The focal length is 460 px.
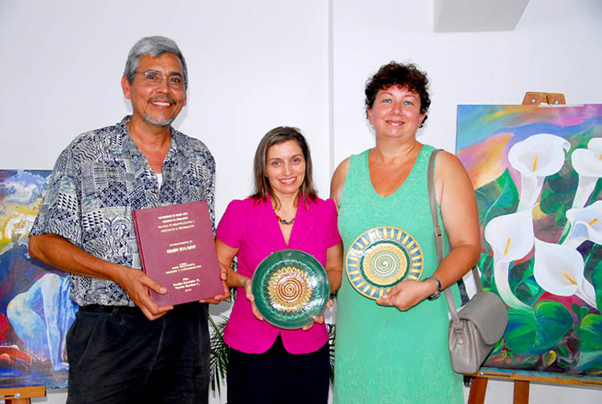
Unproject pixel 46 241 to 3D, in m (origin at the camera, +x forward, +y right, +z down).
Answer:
(1.75, -0.98, 0.15)

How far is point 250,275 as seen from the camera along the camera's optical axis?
7.03ft

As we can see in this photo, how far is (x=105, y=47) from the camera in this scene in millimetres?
3594

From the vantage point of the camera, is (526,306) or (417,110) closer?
(417,110)

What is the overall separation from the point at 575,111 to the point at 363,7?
159 centimetres

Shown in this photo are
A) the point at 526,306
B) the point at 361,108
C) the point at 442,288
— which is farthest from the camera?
the point at 361,108

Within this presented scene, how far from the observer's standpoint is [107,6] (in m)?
3.60

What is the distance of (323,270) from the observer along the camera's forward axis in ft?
6.31

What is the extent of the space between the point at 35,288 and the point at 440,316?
2.42 metres

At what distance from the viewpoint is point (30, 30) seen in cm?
353

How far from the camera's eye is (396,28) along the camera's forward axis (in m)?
3.30

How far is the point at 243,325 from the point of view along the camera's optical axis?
204cm

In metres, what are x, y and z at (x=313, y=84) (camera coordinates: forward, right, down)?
(3.75, 0.10, -0.96)

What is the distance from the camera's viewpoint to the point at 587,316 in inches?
110

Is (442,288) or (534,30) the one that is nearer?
(442,288)

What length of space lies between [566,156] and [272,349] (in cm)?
217

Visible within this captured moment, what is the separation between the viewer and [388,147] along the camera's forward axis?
2.16 meters

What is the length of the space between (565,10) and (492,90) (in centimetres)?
74

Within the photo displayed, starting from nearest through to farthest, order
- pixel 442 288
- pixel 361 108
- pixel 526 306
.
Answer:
pixel 442 288
pixel 526 306
pixel 361 108

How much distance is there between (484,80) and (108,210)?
2680 millimetres

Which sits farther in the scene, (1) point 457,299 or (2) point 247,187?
(2) point 247,187

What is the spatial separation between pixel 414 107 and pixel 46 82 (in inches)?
115

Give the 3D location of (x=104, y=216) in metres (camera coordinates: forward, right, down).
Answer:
(1.79, -0.77, 0.06)
